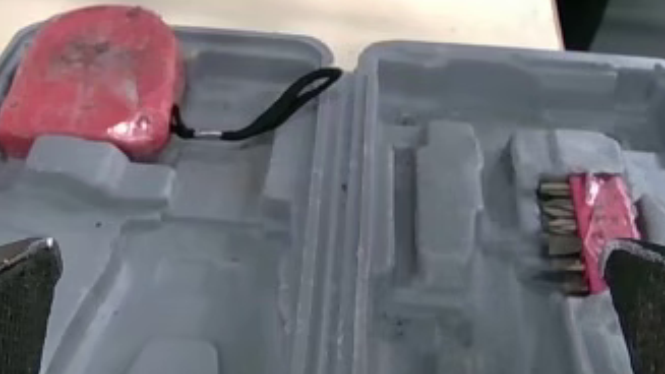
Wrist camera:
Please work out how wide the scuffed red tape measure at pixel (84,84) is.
about 5.9 centimeters
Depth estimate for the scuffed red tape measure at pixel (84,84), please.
about 27.5 centimeters
